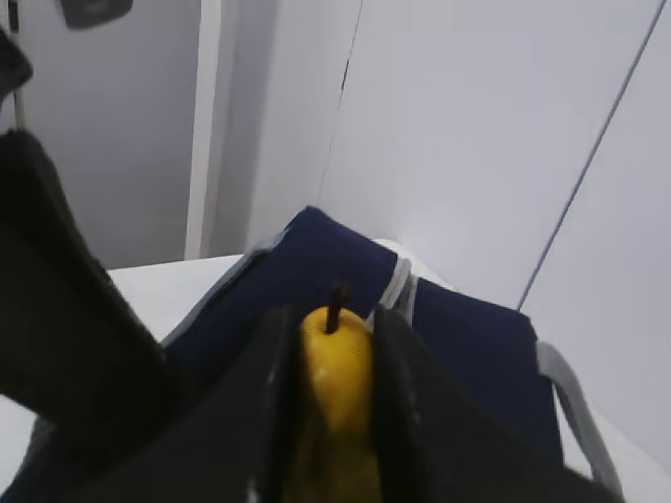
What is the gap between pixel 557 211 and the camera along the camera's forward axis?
0.51 metres

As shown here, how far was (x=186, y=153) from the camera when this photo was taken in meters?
1.11

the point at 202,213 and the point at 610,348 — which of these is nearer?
the point at 610,348

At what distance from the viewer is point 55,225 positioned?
12.3cm

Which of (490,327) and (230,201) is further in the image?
(230,201)

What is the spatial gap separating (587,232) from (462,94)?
20.5 cm

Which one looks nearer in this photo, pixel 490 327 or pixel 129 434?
pixel 129 434

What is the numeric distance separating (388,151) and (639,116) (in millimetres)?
322

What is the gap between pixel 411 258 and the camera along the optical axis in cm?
68.7

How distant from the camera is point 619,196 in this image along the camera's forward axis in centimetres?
45.6

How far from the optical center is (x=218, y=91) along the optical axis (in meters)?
1.06

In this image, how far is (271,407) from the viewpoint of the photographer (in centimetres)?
7.8

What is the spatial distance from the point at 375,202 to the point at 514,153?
0.24m

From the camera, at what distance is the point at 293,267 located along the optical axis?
0.19 metres

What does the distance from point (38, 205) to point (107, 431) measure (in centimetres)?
5.8

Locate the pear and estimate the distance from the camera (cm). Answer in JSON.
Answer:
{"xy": [337, 363], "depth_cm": 10.2}

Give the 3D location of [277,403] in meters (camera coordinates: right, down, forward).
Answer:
(-0.010, 0.027, 0.082)

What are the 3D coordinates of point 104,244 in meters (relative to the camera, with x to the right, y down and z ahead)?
(-0.496, 0.027, 1.099)
